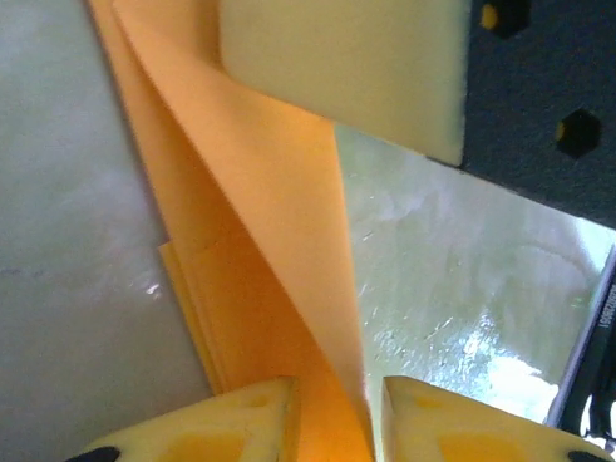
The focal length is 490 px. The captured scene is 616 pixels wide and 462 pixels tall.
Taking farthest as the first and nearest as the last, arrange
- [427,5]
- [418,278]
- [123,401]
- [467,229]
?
[467,229]
[418,278]
[123,401]
[427,5]

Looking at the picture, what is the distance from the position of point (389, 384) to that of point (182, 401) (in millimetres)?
36

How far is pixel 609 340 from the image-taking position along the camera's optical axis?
301mm

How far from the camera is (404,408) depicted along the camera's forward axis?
7.6 cm

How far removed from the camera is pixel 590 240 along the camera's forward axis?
0.943 feet

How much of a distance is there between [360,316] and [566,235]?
17.6 centimetres

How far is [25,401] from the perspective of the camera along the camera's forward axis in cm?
6.8

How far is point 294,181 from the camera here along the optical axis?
99 millimetres

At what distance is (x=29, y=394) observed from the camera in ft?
0.224

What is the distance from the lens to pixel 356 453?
9.8 cm

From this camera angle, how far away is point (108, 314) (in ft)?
0.247

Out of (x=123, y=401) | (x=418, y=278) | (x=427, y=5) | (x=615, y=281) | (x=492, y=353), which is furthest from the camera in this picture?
(x=615, y=281)

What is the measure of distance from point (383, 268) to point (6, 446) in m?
0.087

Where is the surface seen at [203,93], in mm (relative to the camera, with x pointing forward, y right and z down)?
(82, -17, -23)

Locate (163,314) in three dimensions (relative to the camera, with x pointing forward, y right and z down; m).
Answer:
(0.082, -0.023, 0.014)

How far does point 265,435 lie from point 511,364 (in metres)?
0.165

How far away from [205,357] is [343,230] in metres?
0.042

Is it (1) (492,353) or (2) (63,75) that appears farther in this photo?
(1) (492,353)

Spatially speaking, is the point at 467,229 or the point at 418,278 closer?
the point at 418,278

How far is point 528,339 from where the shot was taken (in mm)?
218

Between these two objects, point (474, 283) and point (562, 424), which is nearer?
point (474, 283)

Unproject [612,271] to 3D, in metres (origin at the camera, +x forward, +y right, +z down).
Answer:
(0.342, 0.219, 0.029)

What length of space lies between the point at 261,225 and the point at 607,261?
32.0 cm
